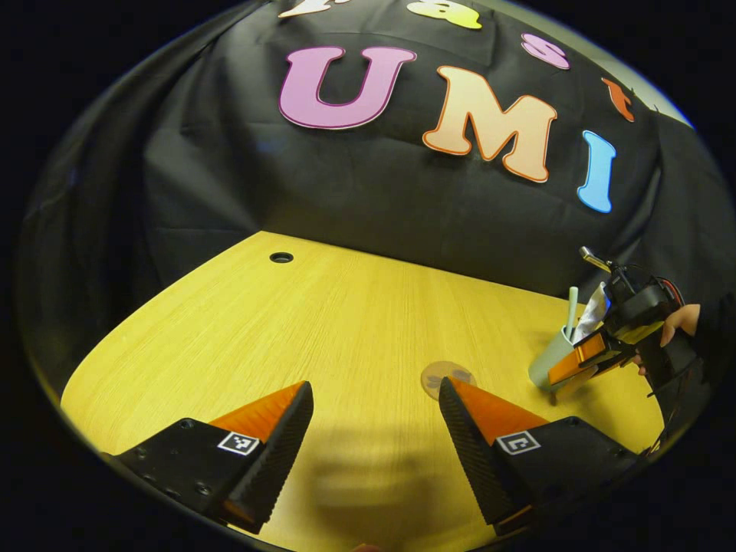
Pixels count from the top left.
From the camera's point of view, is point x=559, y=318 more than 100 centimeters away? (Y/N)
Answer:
N.
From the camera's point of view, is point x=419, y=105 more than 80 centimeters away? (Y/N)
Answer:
N.
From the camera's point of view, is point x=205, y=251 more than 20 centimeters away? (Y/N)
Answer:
Y.
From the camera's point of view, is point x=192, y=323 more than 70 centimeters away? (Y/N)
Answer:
N.
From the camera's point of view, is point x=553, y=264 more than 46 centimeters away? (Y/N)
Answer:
Y.
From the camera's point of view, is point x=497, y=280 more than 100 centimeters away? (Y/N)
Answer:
N.
